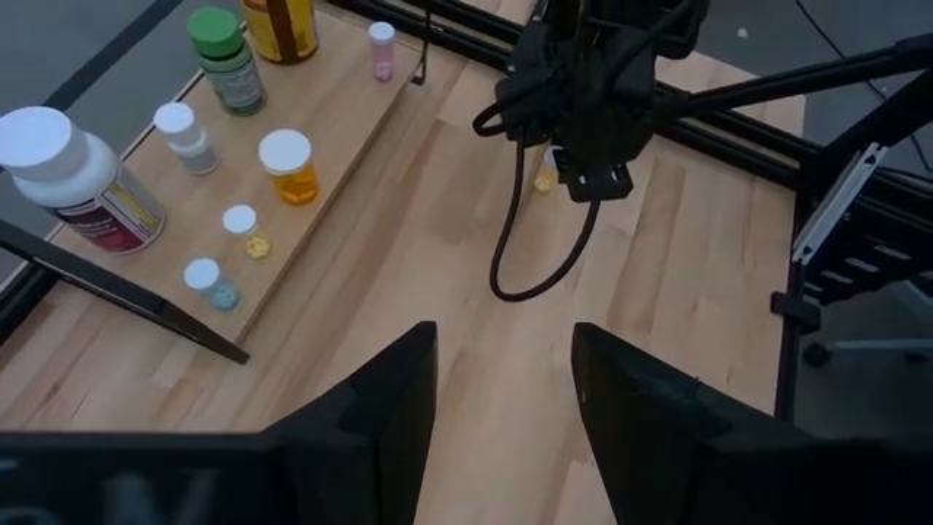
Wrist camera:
the orange white-capped bottle @ (286, 145) depth value (inches)	16.6
the white bottle @ (73, 177) depth value (inches)	13.4
claw alignment to the orange white-capped bottle @ (286, 145) (inches; positive means right and down)	[-6.9, -0.6]
the white bottle @ (73, 177) horizontal side vs hand	left
